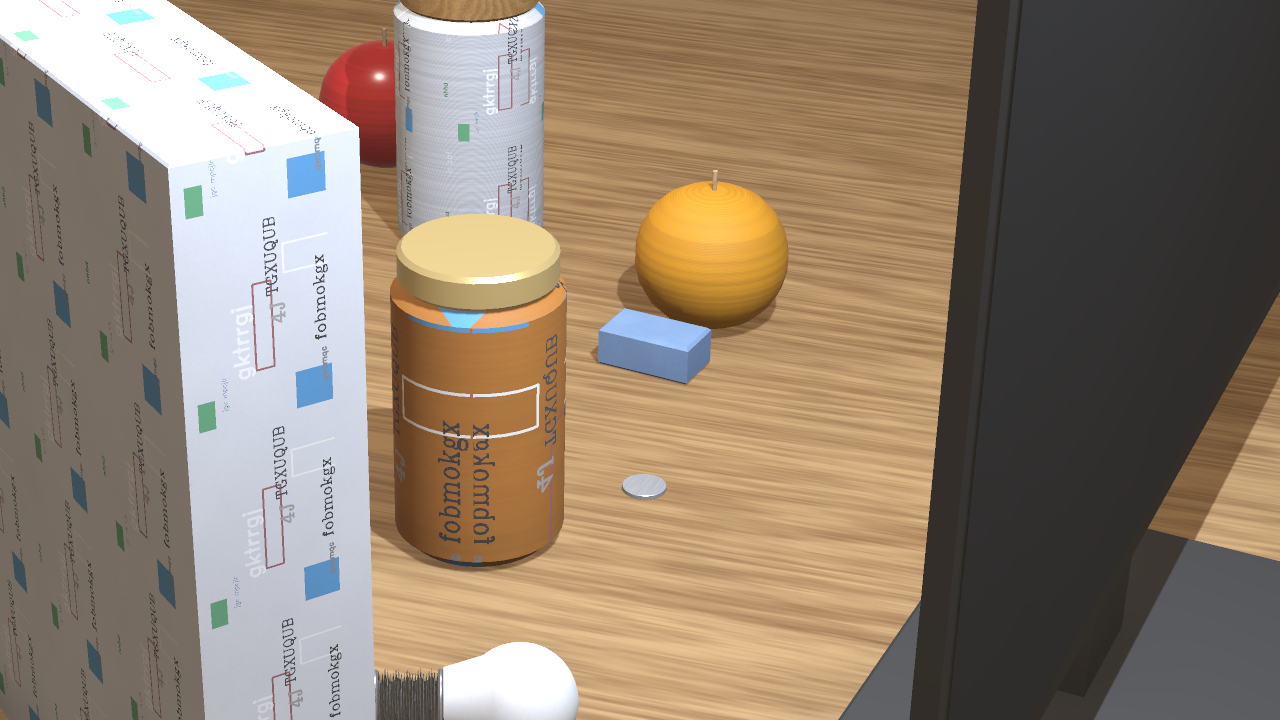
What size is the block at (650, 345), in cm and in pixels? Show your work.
Physical size ≈ 5.5 cm
Edge pixels: (599, 333), (709, 359)
Size in the image = sqrt((709 - 599)^2 + (359 - 333)^2) = 113 px
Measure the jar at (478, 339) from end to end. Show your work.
Physical size ≈ 14.6 cm
Edge pixels: (478, 214), (478, 566)
Size in the image = 566 - 214 = 352 px
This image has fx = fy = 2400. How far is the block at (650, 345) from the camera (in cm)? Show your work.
Distance from the camera = focal length * physical size / size in the image = 2400 * 5.5 / 113 = 116.8 cm
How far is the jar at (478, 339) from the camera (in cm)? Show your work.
Distance from the camera = focal length * physical size / size in the image = 2400 * 14.6 / 352 = 99.5 cm
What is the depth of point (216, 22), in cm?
160.8
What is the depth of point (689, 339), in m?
1.159
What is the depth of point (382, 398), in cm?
113.9
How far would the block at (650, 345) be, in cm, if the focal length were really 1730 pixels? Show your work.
Distance from the camera = focal length * physical size / size in the image = 1730 * 5.5 / 113 = 84.2 cm
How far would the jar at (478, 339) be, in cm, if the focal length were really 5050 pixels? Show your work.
Distance from the camera = focal length * physical size / size in the image = 5050 * 14.6 / 352 = 209.5 cm
